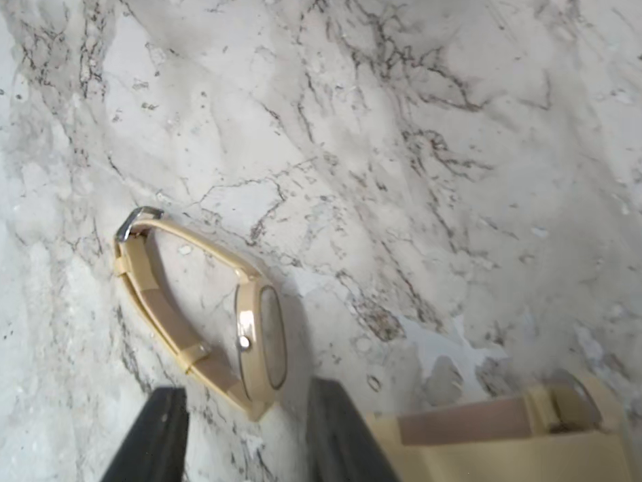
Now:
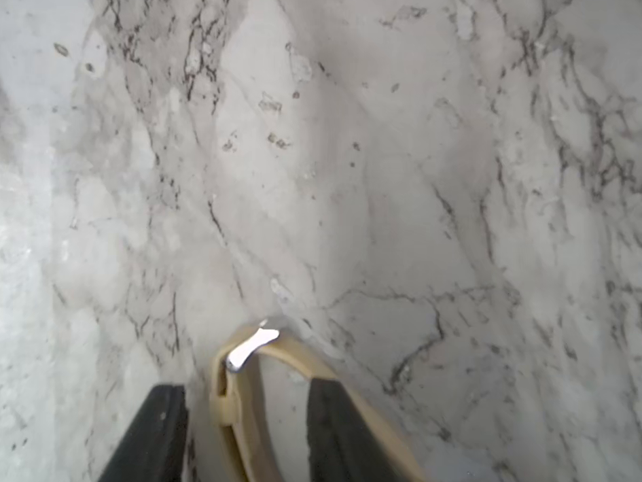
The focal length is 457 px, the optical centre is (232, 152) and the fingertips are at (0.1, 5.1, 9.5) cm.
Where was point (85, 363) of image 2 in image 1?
[42, 276]
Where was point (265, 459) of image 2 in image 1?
[162, 297]
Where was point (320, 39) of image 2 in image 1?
[168, 33]
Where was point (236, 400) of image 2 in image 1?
[127, 258]
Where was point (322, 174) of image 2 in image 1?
[182, 118]
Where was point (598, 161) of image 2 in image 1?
[383, 54]
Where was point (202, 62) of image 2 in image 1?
[91, 72]
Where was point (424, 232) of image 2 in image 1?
[260, 135]
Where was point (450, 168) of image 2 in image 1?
[272, 89]
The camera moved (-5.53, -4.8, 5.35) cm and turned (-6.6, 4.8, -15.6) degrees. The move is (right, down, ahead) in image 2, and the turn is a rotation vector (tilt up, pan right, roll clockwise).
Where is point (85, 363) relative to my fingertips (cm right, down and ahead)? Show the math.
In image 1: (42, 276)
Lens distortion: small
Corrected for the turn = (42, 276) rotated by (6.6, -4.8, 15.6) degrees = (-21, 164)
Parallax in y = 164 - 363 = -199 px
Pixels from centre = 164 - 152 = 12 px
Depth = (focal length * move down - pixels from centre * move ahead) / parallax = (457 * (-4.8) - 12 * 5.35) / (-199) = (-2193.6 - 64.2) / (-199) = -2257.8 / (-199) = 11.3 cm
Right of the camera ≈ -3.7 cm
Down from the camera ≈ 4.9 cm
From the fingertips = (right, down, depth) - fingertips = (-3.7, 4.9, 11.3) - (0.1, 5.1, 9.5) = (-3.8, -0.2, 1.8) cm
Between the fingers? no
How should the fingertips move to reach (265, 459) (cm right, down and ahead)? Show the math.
In image 1: (162, 297)
Lens distortion: small
Corrected for the turn = (162, 297) rotated by (6.6, -4.8, 15.6) degrees = (96, 215)
Parallax in y = 215 - 459 = -244 px
Pixels from centre = 215 - 152 = 63 px
Depth = (focal length * move down - pixels from centre * move ahead) / parallax = (457 * (-4.8) - 63 * 5.35) / (-244) = (-2193.6 - 337.05) / (-244) = -2530.65 / (-244) = 10.4 cm
Right of the camera ≈ 0.7 cm
Down from the camera ≈ 6.5 cm
From the fingertips = (right, down, depth) - fingertips = (0.7, 6.5, 10.4) - (0.1, 5.1, 9.5) = (0.6, 1.4, 0.9) cm
Between the fingers? maybe
